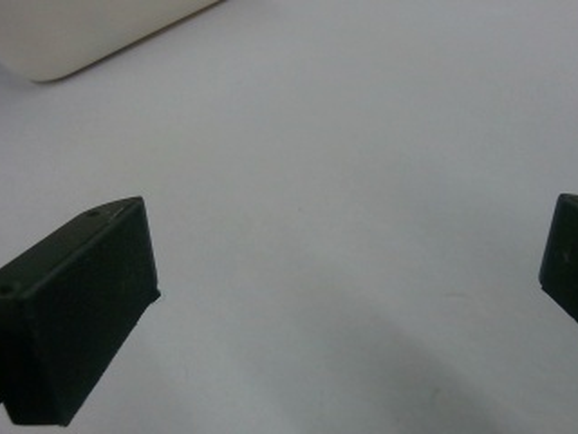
the spot at pixel (x=333, y=366) depth value - 5.6 inches.
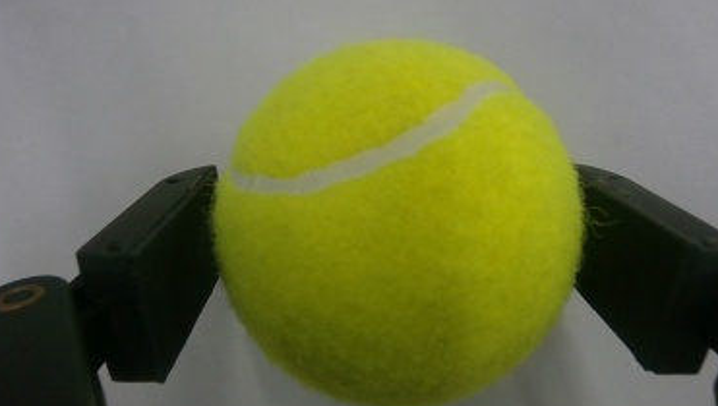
the spot at pixel (x=560, y=397) depth value - 4.3 inches.
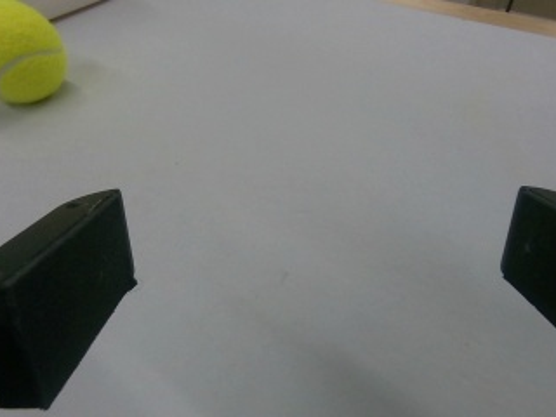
the spot at pixel (x=63, y=105) depth value - 10.9 inches.
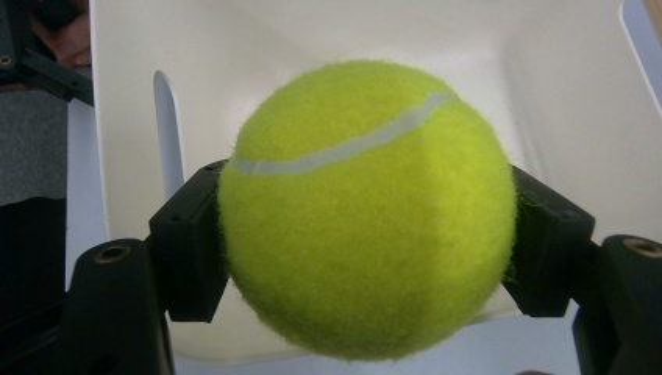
the spot at pixel (x=139, y=232) depth value - 4.5 inches.
